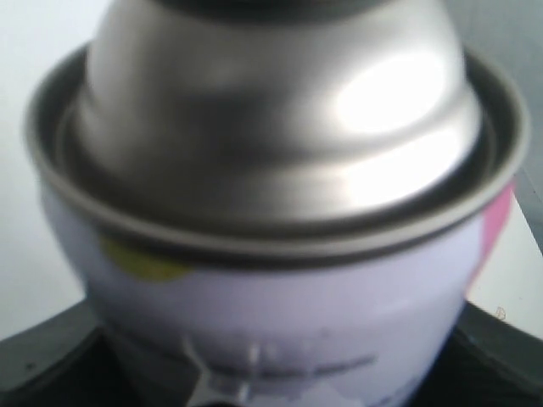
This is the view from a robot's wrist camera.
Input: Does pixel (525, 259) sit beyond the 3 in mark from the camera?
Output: yes
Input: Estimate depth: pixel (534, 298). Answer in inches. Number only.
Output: 6.6
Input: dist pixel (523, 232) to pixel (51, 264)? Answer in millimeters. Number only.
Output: 213
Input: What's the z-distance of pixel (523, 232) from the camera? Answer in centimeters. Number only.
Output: 18.8
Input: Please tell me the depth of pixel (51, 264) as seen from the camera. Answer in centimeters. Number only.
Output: 19.2
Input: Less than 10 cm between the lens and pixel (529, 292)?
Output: no
